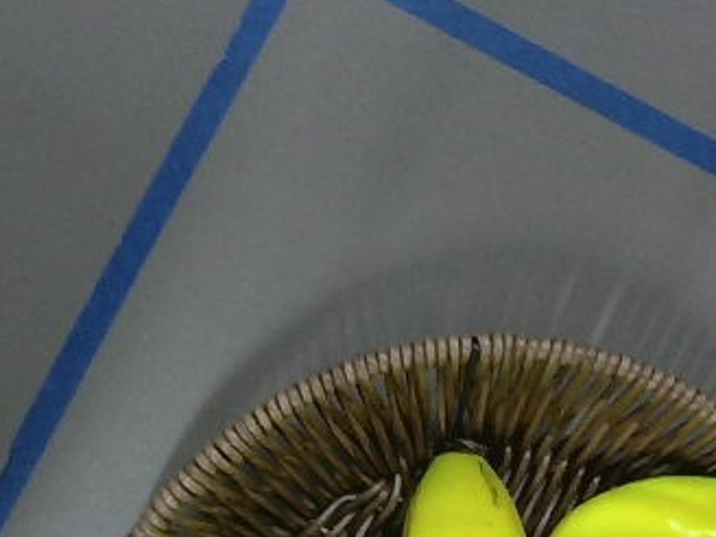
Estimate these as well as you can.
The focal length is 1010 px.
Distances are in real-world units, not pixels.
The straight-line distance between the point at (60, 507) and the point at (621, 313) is 18.4 centimetres.
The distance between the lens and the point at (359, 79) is 30.9 centimetres.
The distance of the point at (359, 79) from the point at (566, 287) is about 9.1 centimetres.
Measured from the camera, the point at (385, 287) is 31.2 centimetres away.
